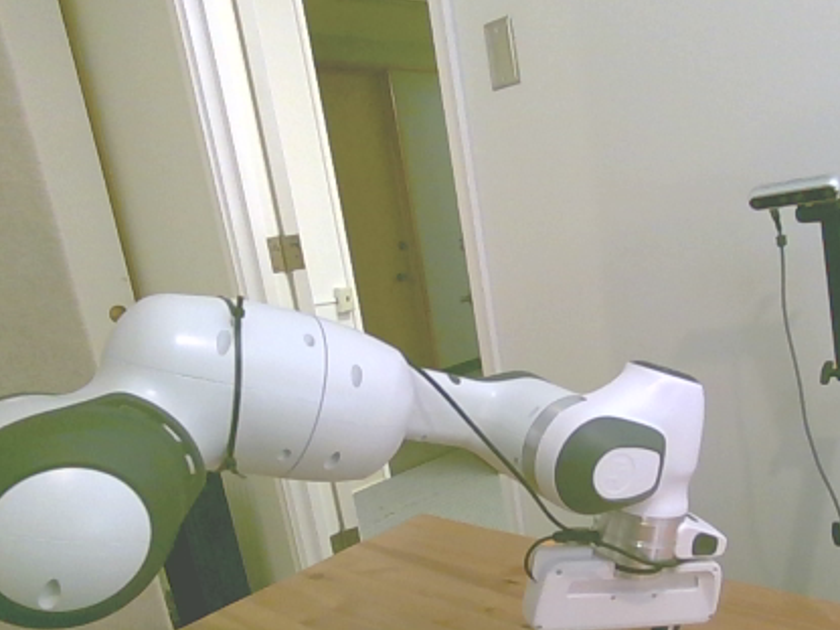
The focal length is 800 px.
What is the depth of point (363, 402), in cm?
50.2
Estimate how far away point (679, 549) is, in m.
0.73
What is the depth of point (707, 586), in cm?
78.3
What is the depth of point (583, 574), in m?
0.73
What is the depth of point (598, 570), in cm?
73.2
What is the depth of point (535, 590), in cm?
72.8
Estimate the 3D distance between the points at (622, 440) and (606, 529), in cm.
12.0
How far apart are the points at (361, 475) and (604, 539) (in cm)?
27.3
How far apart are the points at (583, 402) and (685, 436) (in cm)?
9.8
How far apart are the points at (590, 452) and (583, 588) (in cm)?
16.5
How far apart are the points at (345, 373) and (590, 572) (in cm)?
33.1
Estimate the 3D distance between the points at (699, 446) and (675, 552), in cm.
9.9
